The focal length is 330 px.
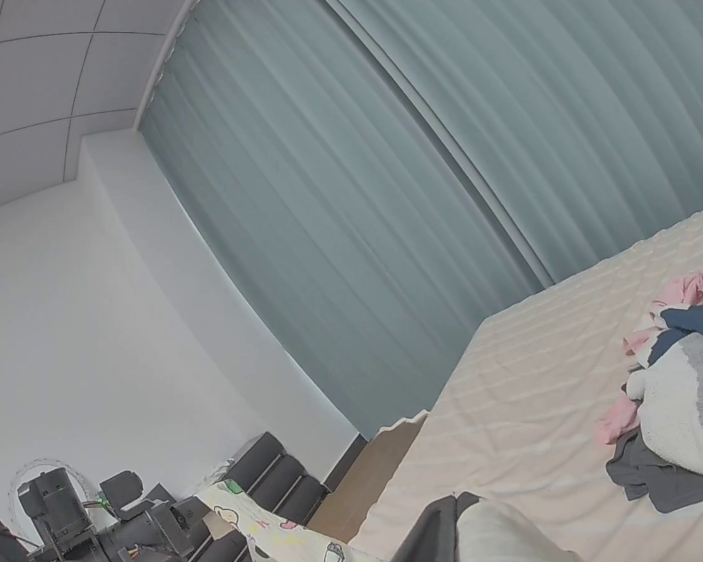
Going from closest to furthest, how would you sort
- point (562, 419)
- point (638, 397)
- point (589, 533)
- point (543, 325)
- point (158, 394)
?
1. point (589, 533)
2. point (638, 397)
3. point (562, 419)
4. point (543, 325)
5. point (158, 394)

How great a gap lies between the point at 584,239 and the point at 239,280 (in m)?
1.994

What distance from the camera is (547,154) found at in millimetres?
1033

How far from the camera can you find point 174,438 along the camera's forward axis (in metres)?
1.798

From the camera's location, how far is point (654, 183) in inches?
32.69

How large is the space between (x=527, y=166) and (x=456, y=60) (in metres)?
0.499

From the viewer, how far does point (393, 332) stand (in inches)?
68.20

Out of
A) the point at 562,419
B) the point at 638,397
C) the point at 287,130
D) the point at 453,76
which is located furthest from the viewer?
the point at 287,130

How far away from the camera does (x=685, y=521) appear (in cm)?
14.3

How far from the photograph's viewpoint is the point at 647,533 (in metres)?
0.167

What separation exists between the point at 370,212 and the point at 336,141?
0.366m

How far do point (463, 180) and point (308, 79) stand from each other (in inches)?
35.00

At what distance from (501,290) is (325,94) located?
1.196 m

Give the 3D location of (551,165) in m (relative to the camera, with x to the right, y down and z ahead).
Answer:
(0.709, -0.458, 1.036)

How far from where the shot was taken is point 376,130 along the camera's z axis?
4.548 ft

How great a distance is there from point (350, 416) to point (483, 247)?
1469mm

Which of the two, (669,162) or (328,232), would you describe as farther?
(328,232)

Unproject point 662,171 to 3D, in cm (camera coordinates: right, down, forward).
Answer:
(105.7, -44.9, 80.2)

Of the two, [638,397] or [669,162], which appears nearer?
[638,397]

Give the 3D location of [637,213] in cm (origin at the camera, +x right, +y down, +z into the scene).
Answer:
(101.8, -29.6, 89.6)

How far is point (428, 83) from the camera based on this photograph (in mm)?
1188

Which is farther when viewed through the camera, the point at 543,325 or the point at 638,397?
the point at 543,325

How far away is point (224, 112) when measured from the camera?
1.834 meters
